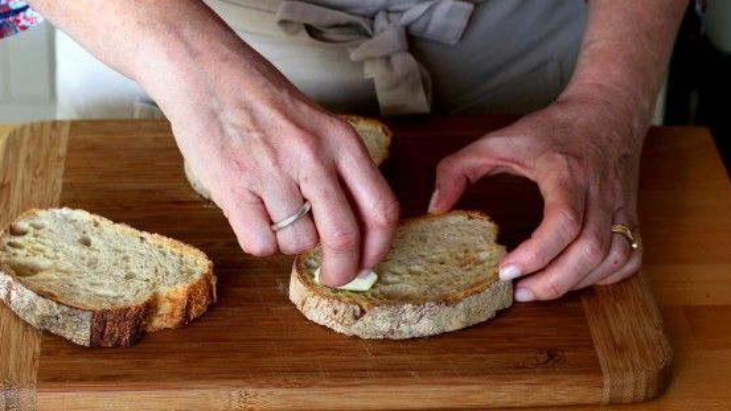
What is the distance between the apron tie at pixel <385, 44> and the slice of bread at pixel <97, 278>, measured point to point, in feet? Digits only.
1.0
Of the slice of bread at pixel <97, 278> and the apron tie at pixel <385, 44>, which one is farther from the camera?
apron tie
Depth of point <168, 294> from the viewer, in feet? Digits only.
3.8
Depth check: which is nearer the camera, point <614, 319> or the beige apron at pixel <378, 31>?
point <614, 319>
